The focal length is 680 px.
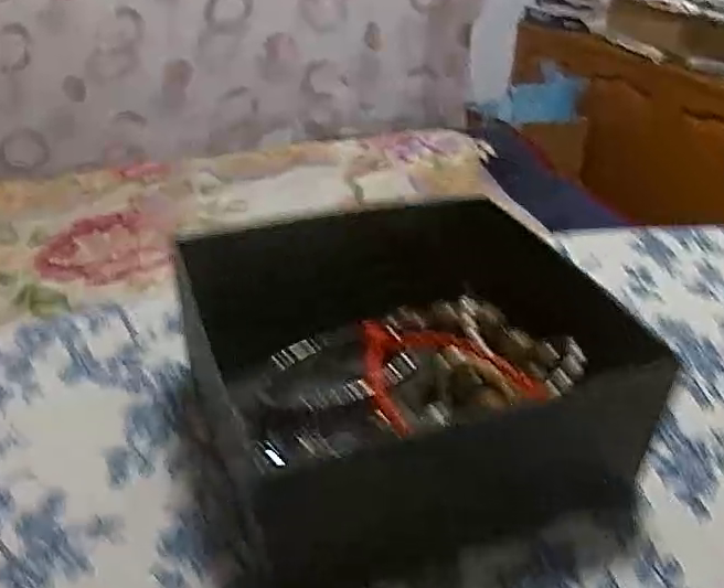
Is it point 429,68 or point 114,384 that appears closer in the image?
point 114,384

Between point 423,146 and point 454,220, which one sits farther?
point 423,146

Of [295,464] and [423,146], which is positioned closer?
[295,464]

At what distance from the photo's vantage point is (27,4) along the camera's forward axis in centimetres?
165.4

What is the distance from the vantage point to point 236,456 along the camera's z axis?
0.525 ft

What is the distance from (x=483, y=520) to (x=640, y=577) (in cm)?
5.3

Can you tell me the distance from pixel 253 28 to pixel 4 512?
6.447 ft

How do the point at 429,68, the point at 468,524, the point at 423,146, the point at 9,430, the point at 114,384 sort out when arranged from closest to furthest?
the point at 468,524, the point at 9,430, the point at 114,384, the point at 423,146, the point at 429,68

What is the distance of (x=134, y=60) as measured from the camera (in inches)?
73.19

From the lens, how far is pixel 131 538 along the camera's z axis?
0.639ft

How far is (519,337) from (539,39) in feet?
7.005

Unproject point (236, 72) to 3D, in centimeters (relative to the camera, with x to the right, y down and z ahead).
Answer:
(-39.6, -69.1, 199.2)

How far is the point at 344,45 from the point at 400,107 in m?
0.291

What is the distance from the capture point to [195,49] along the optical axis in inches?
75.40

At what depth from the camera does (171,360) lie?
27.6cm

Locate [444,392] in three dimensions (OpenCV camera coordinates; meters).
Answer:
(0.028, 0.033, 0.227)

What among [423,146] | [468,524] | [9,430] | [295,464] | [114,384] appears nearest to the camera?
[295,464]

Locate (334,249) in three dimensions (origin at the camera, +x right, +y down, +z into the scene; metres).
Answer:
(-0.011, -0.017, 0.264)

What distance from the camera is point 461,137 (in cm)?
150.4

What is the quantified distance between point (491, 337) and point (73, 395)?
16.6 centimetres

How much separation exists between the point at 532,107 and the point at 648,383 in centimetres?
184.7

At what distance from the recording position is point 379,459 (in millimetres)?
152

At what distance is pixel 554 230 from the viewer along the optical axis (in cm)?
112.6
